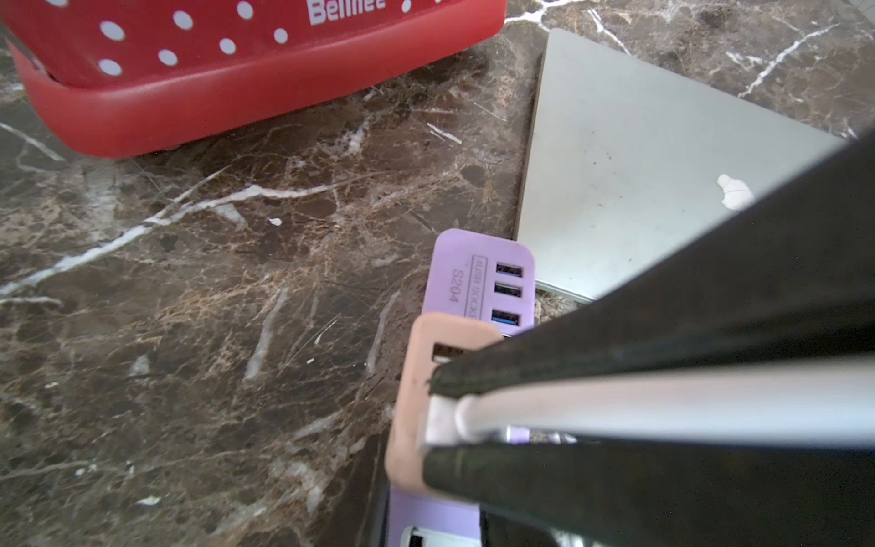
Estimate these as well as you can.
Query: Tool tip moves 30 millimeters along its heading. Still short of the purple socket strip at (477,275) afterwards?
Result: yes
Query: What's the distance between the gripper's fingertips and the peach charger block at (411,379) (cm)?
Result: 3.4 centimeters
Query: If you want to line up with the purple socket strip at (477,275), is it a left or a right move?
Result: right
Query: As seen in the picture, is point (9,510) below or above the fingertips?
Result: below
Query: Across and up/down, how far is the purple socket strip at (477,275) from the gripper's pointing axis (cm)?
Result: right 2.0 centimeters; up 2.5 centimeters
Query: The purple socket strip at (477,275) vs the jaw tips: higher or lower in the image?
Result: higher
